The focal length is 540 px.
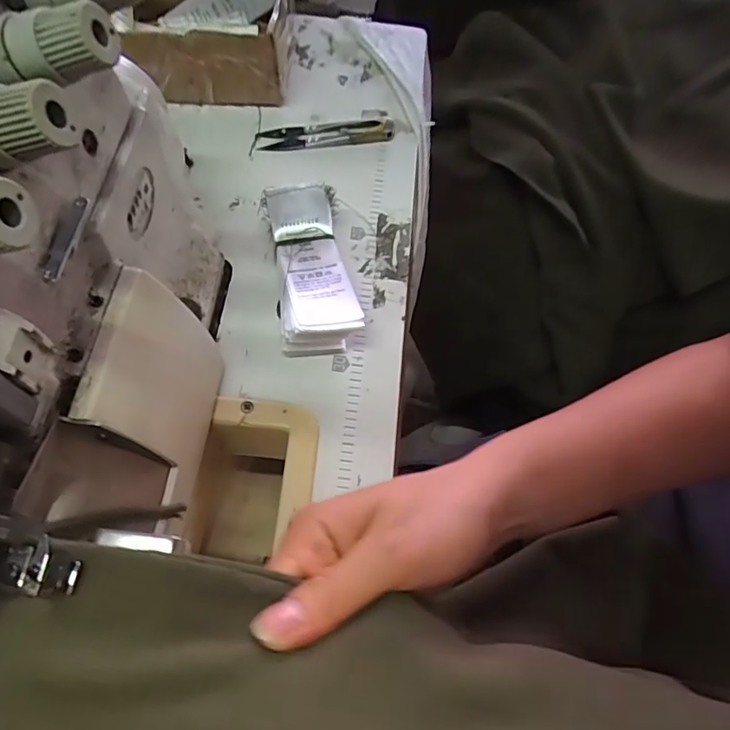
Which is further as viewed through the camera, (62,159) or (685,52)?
(685,52)

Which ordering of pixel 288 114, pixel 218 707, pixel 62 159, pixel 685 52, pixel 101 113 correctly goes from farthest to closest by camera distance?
pixel 685 52
pixel 288 114
pixel 101 113
pixel 62 159
pixel 218 707

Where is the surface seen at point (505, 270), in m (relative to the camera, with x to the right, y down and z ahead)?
(0.177, -0.118, 0.672)

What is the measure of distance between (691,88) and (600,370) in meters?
0.400

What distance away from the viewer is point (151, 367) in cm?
23.7

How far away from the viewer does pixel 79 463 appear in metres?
0.211

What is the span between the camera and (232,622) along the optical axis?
17.9 cm

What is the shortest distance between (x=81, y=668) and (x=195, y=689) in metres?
0.034

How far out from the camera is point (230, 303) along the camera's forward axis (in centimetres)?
34.4

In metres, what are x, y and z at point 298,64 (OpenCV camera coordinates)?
(-0.054, -0.244, 0.435)

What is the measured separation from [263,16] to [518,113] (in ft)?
1.188

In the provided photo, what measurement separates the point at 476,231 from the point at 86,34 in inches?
22.29

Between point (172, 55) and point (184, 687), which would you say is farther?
point (172, 55)

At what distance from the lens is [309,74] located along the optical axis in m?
0.440

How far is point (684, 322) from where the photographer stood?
64.2 cm

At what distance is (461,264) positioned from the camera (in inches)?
27.08

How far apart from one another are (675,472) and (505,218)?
41.8 cm

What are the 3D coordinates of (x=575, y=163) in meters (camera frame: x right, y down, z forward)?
(0.257, -0.246, 0.655)

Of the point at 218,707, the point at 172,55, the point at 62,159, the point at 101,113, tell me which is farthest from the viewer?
the point at 172,55

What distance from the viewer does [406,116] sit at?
41.6cm

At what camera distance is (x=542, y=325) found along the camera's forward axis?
67.5cm

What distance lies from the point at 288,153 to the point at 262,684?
347 millimetres

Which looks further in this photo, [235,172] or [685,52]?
[685,52]
